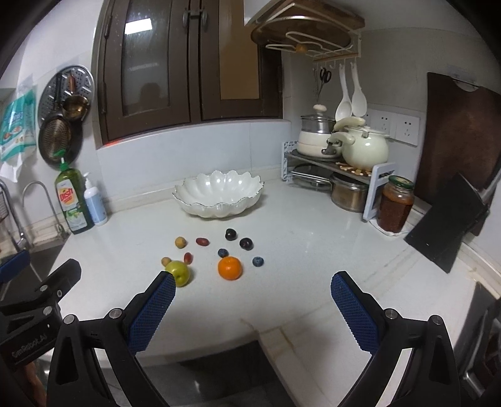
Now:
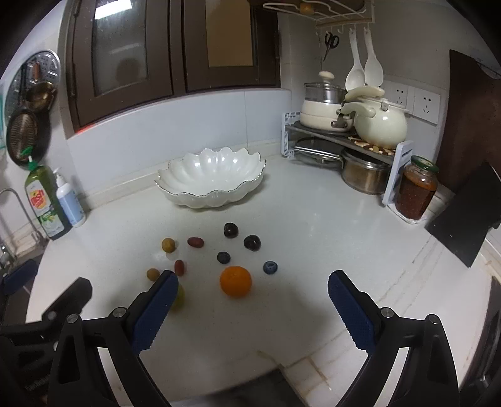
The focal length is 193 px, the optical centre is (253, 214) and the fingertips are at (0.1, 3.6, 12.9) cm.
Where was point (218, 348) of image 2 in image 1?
[211, 314]
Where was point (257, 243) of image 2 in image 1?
[249, 243]
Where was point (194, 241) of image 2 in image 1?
[201, 240]
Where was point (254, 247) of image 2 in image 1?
[247, 247]
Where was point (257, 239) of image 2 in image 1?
[250, 240]
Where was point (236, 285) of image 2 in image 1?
[229, 270]
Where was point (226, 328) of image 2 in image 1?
[218, 300]
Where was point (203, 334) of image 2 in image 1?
[200, 303]
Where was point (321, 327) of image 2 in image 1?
[294, 306]
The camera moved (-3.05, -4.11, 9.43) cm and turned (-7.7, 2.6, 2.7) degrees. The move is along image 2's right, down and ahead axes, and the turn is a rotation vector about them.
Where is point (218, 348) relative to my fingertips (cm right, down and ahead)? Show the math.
Match in image 1: (211, 314)
Lens distortion: too large to triangulate
Estimated depth ≈ 19.7 cm
Right of the camera ≈ -4.3 cm
Down from the camera ≈ 16.7 cm
From the fingertips = (right, down, depth) − fingertips = (-4.3, 16.7, 19.7) − (0.1, 3.6, 12.9) = (-4.4, 13.1, 6.8) cm
Would the fingertips close on that exact spot? no
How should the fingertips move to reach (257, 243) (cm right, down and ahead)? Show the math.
Match in image 1: (249, 243)
Lens distortion: small
Corrected for the turn = (249, 243) rotated by (7.7, -2.6, -2.7) degrees = (241, 217)
Disparity in y = 217 − 243 = -26 px
Pixels from centre = 217 − 214 = 3 px
Depth = (focal length × move down − pixels from centre × move ahead) ÷ disparity = (193 × (-4.11) − 3 × 9.43) ÷ (-26) = (-793.23 − 28.29) ÷ (-26) = -821.52 ÷ (-26) = 31.6 cm
Right of the camera ≈ 0.7 cm
Down from the camera ≈ 4.6 cm
From the fingertips = (right, down, depth) − fingertips = (0.7, 4.6, 31.6) − (0.1, 3.6, 12.9) = (0.6, 1.0, 18.7) cm
Would the fingertips close on that exact spot? no
